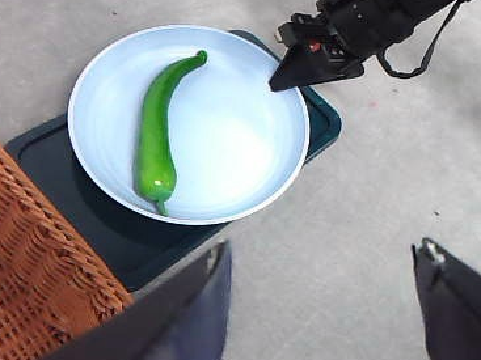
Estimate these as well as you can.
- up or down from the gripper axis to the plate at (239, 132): down
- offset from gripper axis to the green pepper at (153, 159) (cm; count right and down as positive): -14.0, 11.3
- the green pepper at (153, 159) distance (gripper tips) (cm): 37.9
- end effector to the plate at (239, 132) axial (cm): 40.4
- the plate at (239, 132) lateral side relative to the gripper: left
